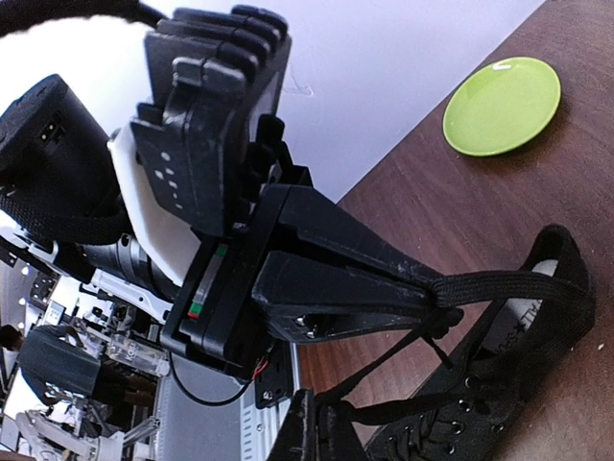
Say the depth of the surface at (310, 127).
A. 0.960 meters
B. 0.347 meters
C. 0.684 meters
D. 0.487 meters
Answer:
D
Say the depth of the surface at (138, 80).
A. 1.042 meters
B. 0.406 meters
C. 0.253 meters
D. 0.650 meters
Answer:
B
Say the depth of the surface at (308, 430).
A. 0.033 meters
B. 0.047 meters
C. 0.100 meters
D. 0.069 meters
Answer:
D
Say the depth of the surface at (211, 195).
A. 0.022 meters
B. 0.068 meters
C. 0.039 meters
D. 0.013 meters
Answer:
B
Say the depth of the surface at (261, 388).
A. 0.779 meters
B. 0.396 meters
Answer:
B
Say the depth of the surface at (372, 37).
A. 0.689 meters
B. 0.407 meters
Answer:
B
